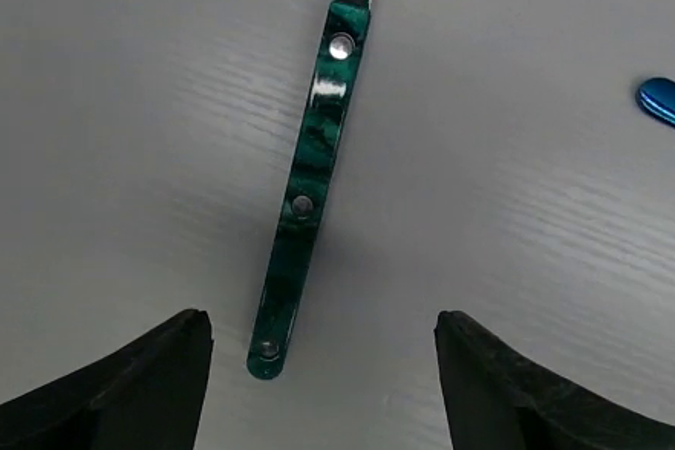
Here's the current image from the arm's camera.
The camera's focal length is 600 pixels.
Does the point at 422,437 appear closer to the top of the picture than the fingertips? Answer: No.
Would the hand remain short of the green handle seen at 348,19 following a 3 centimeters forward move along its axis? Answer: Yes.
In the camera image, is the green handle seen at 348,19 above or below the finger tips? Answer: Above.
